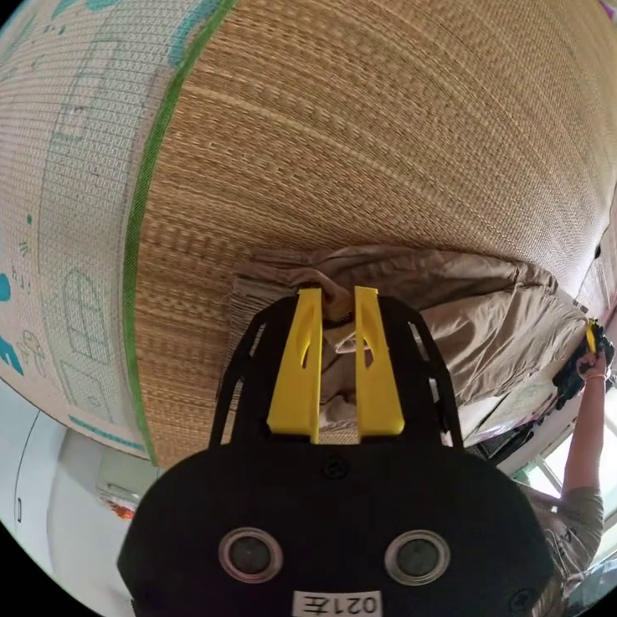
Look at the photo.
Report the point-to-point distance between pixel (371, 265) and pixel (325, 249).
(A) 1.8 cm (B) 5.2 cm (C) 3.0 cm (D) 8.9 cm
(B)

I'm trying to tell which is farther from the camera, pixel (205, 435) or pixel (316, 259).
(A) pixel (205, 435) (B) pixel (316, 259)
(A)

Pixel (347, 254) from pixel (367, 254), distance? In cm, please.
2.0 cm

How far off is pixel (371, 265) from whoever took this picture?
(A) 23.3 cm (B) 12.6 cm (C) 3.7 cm (D) 6.8 cm
(A)

I want to know how far pixel (347, 254) is from the camera.
(A) 22.0 cm (B) 6.7 cm (C) 3.7 cm (D) 12.2 cm
(A)

What's the camera depth reading for pixel (367, 254)?
(A) 10.6 cm (B) 2.4 cm (C) 5.0 cm (D) 22.4 cm
(D)

What's the camera depth reading for pixel (358, 244)?
(A) 14.2 cm (B) 22.1 cm (C) 9.1 cm (D) 34.4 cm
(B)

Estimate the real-world distance between pixel (205, 435) and pixel (358, 244).
(A) 61.6 cm (B) 36.1 cm
(B)

